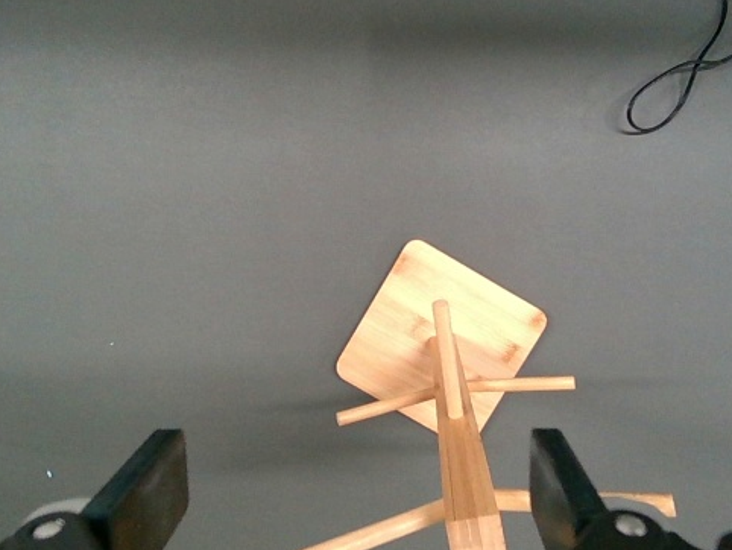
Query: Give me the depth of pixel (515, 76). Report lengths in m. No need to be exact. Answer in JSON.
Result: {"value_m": 0.57}
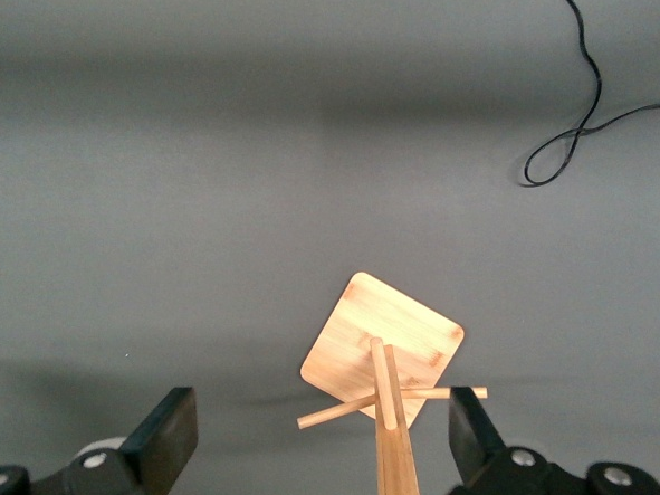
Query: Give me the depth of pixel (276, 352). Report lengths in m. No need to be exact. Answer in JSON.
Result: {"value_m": 0.58}
